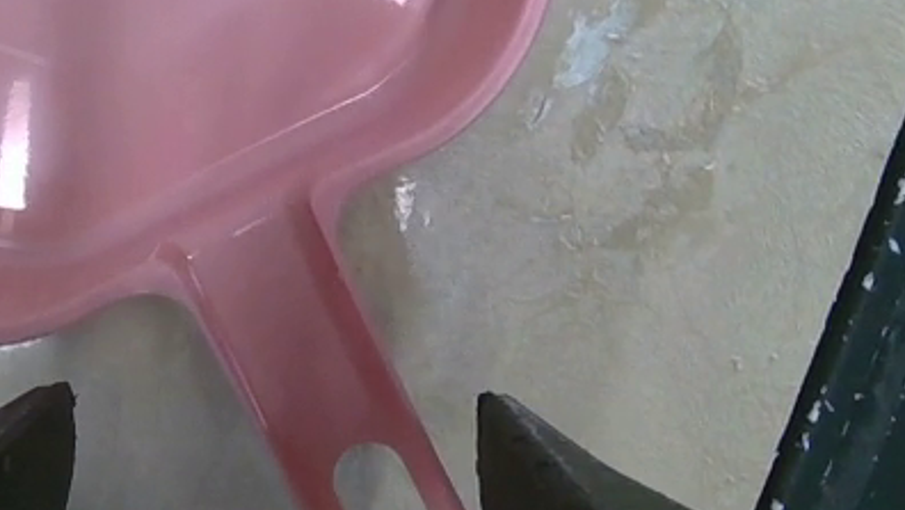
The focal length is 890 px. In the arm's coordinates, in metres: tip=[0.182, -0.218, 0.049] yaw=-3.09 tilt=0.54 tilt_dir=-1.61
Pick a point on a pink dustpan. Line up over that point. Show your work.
Pink dustpan: pixel (49, 10)
Where the gripper would land: (271, 398)
Offset right in the picture ≈ -0.040 m
Offset up in the picture ≈ 0.063 m
Picture right, in the arm's axes = (cos(yaw), sin(yaw)) = (cos(-3.09), sin(-3.09)) = (-0.999, -0.052)
Picture up, in the arm's axes = (-sin(yaw), cos(yaw)) = (0.052, -0.999)
Move = offset right * picture right + offset up * picture up = -0.040 * (-0.999, -0.052) + 0.063 * (0.052, -0.999) = (0.043, -0.061) m
Target = tip + move = (0.182, -0.218) + (0.043, -0.061) = (0.225, -0.279) m
Length of the move = sqrt(0.043^2 + (-0.061)^2) = 0.075 m
Already lined up (within 0.02 m)? 0.075 >= 0.02, so no
